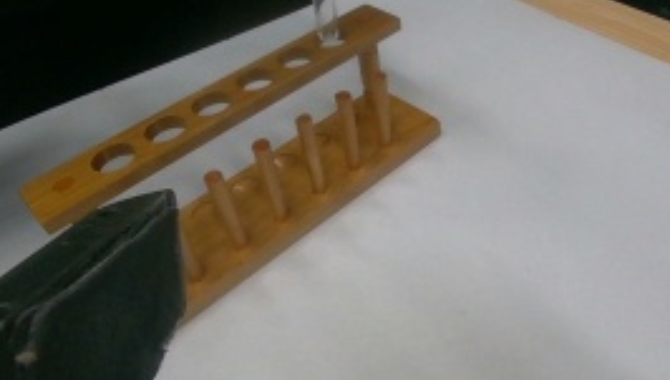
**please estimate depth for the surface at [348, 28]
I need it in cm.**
It's roughly 35.7 cm from the lens.

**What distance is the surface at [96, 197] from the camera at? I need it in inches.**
10.9 in from the camera.

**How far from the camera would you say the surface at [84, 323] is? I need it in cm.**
That's 6.6 cm.

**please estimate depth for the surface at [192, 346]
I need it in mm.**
I'd estimate 305 mm.

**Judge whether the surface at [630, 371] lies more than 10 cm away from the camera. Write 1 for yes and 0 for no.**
1

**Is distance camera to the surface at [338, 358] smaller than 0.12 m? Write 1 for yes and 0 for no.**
0

